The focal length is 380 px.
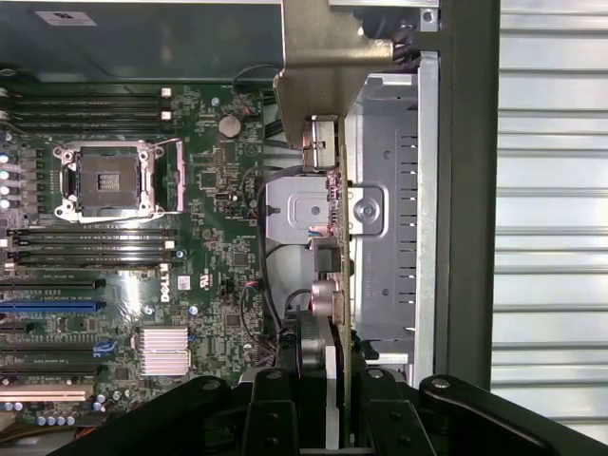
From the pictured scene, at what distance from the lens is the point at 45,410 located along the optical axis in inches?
13.91

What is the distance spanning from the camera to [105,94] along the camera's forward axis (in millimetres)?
341

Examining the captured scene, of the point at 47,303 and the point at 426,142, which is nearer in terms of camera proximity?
the point at 426,142

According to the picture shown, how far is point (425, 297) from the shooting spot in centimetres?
20.6

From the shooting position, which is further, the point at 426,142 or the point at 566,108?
the point at 566,108

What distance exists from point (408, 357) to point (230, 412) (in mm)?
145

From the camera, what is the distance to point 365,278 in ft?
0.898

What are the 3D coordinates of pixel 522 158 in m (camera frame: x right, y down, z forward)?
(0.208, -0.070, 0.352)

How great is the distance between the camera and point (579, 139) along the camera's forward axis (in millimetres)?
348

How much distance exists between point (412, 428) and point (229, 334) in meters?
0.296

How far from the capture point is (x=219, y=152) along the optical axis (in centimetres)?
34.7

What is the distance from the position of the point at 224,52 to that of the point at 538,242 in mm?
328

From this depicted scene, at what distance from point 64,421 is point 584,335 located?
1.644ft

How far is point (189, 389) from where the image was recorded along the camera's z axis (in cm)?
9.7

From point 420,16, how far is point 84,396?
1.322 feet

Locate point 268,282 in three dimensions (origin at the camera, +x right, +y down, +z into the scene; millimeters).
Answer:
(-32, 46, 347)

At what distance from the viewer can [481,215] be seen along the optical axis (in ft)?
0.674

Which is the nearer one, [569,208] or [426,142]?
[426,142]

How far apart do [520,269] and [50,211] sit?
0.448 m

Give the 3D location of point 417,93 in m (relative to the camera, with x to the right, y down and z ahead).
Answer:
(0.068, -0.083, 0.222)

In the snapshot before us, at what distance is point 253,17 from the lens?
0.232 meters
